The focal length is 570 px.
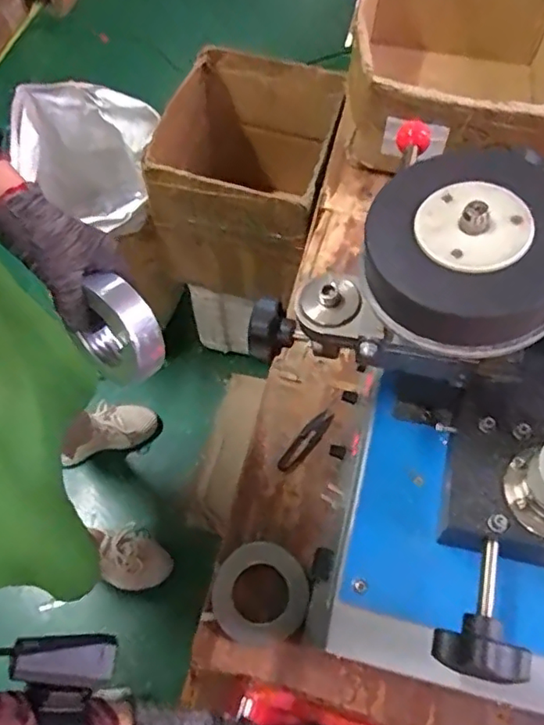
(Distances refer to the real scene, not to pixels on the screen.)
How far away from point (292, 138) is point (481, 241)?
88.1cm

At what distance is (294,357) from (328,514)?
21.1 centimetres

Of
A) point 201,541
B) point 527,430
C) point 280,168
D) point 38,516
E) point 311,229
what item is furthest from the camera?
point 201,541

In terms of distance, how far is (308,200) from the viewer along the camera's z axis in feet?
2.95

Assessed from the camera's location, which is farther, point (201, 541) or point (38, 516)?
point (201, 541)

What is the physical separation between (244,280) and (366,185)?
1.162ft

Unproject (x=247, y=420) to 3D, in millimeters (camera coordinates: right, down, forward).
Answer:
(-61, 145, 1419)

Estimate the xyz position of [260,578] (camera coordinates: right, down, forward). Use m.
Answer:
(-0.012, 0.238, 0.627)

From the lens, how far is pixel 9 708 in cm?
37.2

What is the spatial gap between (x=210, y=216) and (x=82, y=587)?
0.63 m

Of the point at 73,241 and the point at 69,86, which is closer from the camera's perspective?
the point at 73,241

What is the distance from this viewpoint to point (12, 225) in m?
0.45

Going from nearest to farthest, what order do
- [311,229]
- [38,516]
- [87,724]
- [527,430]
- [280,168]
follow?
[87,724]
[527,430]
[38,516]
[311,229]
[280,168]

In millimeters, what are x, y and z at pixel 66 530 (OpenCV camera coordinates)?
(-272, 221, 751)

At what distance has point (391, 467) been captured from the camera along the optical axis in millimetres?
530

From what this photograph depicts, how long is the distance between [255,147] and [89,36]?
1.31m

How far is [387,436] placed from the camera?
0.54 m

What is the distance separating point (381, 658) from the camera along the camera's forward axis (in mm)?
460

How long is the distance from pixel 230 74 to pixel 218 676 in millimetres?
1046

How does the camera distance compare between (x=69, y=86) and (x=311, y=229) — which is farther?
(x=69, y=86)

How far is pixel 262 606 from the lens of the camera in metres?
0.62

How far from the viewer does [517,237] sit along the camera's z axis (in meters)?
0.35

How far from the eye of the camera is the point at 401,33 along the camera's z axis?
105.5cm
